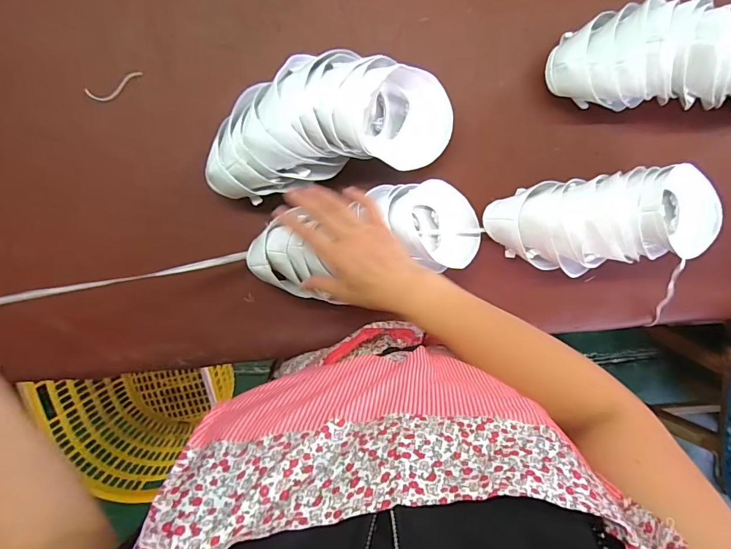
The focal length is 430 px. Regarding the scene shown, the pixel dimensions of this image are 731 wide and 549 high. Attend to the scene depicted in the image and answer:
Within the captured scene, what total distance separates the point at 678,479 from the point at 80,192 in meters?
0.949

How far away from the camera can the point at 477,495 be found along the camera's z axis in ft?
0.653

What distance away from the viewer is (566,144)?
1.963ft

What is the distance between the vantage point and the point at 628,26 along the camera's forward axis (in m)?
0.495

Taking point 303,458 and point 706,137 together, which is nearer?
point 303,458

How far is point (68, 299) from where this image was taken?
589 mm

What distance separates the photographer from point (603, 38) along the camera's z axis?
1.654 ft

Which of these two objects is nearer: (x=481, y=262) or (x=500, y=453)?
(x=500, y=453)

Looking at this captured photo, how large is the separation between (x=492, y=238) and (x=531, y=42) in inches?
10.73

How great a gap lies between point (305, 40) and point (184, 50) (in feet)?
0.505

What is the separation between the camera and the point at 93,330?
623 millimetres

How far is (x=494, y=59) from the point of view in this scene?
581 millimetres

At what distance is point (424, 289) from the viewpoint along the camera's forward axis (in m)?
0.440

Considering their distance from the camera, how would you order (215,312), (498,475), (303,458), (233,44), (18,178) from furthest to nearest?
(18,178)
(215,312)
(233,44)
(303,458)
(498,475)

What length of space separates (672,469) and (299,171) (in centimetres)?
49.3

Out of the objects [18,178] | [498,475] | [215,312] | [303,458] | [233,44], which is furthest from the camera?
[18,178]

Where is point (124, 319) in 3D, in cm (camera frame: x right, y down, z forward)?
(-32.8, 6.2, 62.5)

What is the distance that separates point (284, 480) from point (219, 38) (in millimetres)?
552

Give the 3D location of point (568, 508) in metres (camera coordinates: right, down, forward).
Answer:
(0.096, 0.109, 0.192)

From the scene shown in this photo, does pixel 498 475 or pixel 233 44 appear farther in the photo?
pixel 233 44

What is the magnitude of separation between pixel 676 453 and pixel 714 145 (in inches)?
20.46

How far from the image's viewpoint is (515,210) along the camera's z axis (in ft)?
1.820

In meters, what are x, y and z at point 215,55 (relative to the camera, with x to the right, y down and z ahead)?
(-0.190, -0.284, 0.577)
